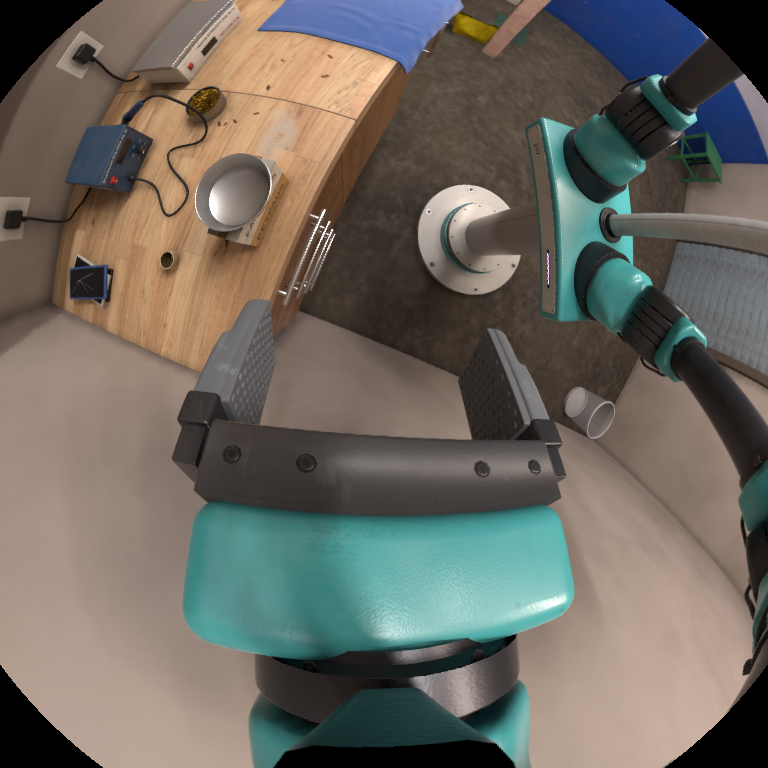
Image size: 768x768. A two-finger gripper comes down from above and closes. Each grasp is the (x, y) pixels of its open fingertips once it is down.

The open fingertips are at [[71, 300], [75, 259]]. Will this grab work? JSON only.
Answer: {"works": false, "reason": "slips"}

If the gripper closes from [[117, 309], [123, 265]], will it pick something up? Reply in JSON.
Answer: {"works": false, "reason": "misses"}

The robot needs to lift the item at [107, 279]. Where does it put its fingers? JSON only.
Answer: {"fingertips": [[90, 301], [95, 257]]}

